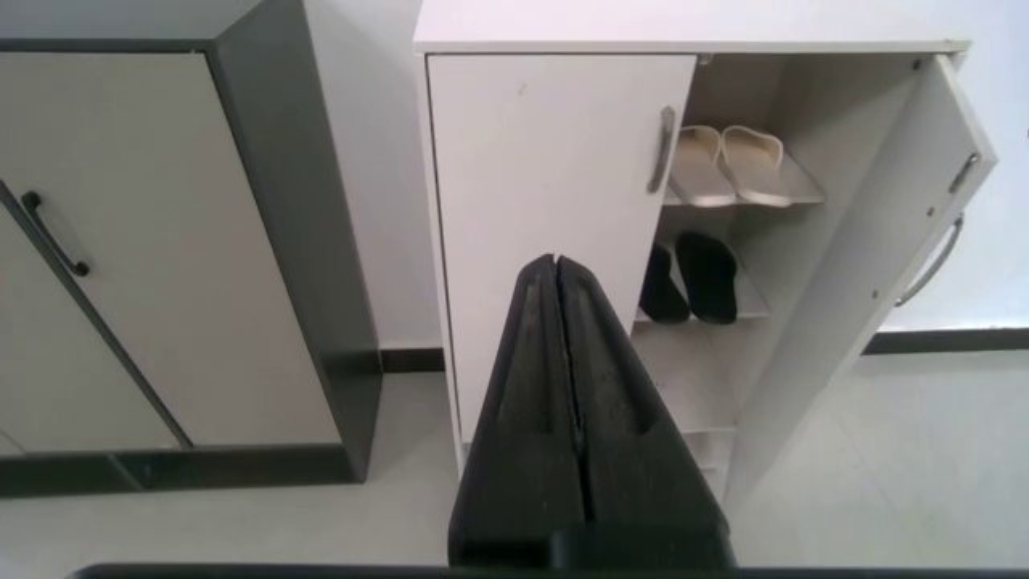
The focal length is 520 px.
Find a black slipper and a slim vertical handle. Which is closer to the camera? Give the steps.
Black slipper: pixel (705, 258), depth: about 87.6 cm
Slim vertical handle: pixel (666, 111), depth: about 51.5 cm
Depths: 51.5 < 87.6
Answer: slim vertical handle
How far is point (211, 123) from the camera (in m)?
0.502
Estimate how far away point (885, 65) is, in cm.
57.2
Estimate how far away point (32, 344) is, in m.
0.680
